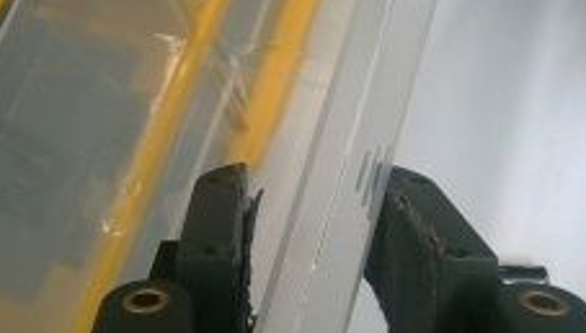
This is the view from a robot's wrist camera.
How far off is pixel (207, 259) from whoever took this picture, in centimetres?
The distance from the camera to pixel (207, 259) is 7.6 centimetres.
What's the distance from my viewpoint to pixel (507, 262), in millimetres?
The distance from the camera to pixel (507, 262) is 278 millimetres.
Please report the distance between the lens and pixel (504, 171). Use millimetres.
Seen from the camera, pixel (504, 171) lies at a depth of 291 millimetres.
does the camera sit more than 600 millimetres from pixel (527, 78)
No
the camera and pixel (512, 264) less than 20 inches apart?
Yes
